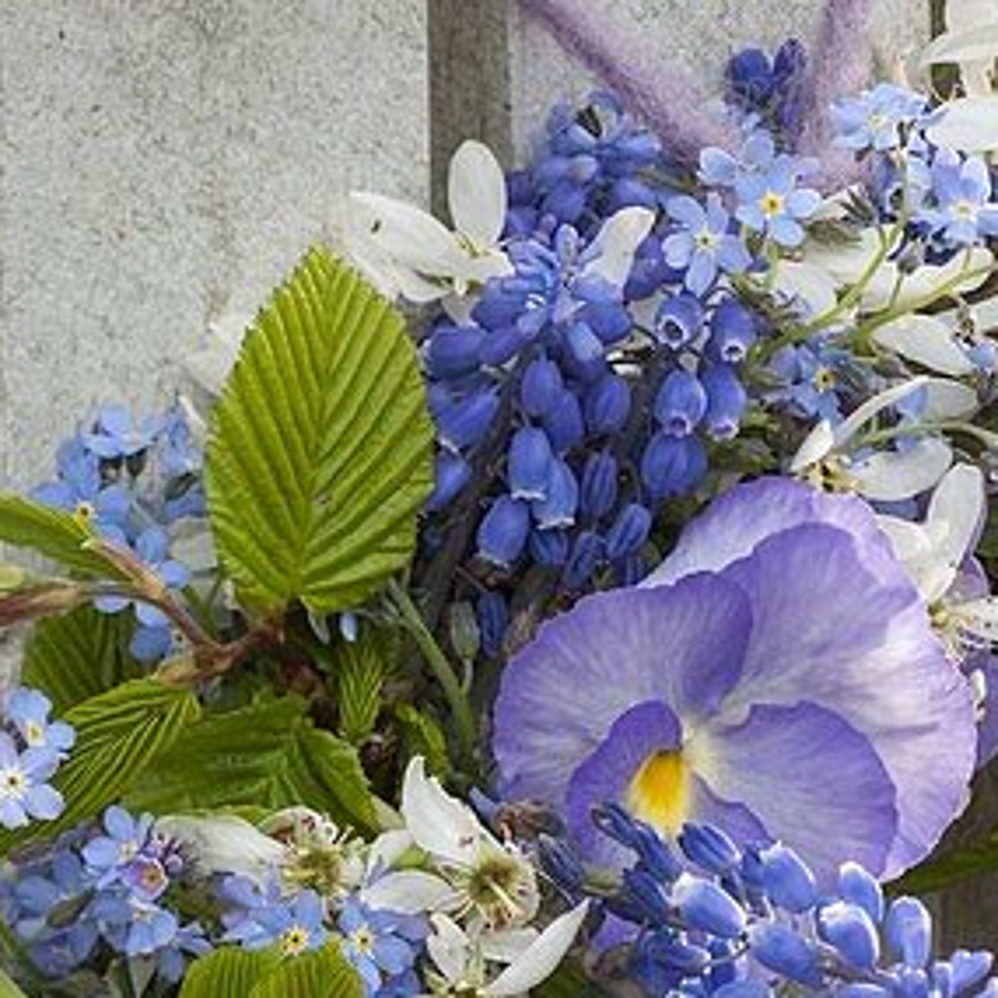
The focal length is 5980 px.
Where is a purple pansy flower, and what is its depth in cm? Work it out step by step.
Position in the image: (751, 691)
Endpoints: (502, 691), (975, 695)
Apparent span = √((975 − 502)² + (695 − 691)²) = 473 px
Physical span ≈ 5.2 cm
Distance = focal length × physical span ÷ apparent span = 5980 × 5.2 ÷ 473 = 65.7 cm
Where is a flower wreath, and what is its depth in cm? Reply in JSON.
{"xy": [579, 940], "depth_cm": 66.8}
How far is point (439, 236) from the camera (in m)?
0.68
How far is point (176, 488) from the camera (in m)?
0.68
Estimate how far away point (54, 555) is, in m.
0.67
